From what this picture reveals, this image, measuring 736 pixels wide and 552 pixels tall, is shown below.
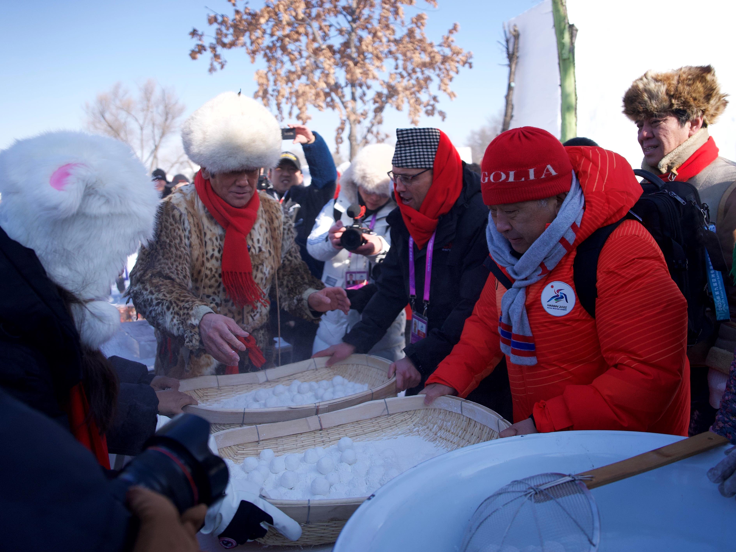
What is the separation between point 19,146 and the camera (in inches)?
43.8

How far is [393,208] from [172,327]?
71.4 inches

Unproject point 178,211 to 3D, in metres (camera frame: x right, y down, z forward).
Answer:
(-0.87, -0.30, 2.27)

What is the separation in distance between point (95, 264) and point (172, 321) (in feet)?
3.14

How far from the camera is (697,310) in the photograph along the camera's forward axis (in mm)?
1924

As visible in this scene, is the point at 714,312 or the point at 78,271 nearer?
the point at 78,271

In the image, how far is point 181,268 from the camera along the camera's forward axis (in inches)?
88.1

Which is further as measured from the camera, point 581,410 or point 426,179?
point 426,179

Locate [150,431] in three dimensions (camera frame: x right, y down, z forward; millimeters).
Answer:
(-668, 477, 1510)

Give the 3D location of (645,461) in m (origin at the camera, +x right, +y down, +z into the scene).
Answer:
(0.57, 0.38, 1.01)

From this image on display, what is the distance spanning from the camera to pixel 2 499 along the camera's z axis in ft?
1.70

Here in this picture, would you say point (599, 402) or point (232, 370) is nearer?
point (599, 402)

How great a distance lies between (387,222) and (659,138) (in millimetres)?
1444

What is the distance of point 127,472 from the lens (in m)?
0.60

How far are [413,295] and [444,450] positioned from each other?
85 centimetres

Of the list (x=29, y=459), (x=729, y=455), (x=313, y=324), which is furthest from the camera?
(x=313, y=324)

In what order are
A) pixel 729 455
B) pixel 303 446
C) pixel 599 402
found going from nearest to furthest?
1. pixel 729 455
2. pixel 599 402
3. pixel 303 446

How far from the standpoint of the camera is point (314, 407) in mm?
1914

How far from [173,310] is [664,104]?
2.52 metres

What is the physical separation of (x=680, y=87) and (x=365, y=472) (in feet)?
7.69

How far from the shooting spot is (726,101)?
98.7 inches

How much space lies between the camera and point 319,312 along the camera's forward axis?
8.78ft

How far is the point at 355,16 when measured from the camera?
35.1 ft
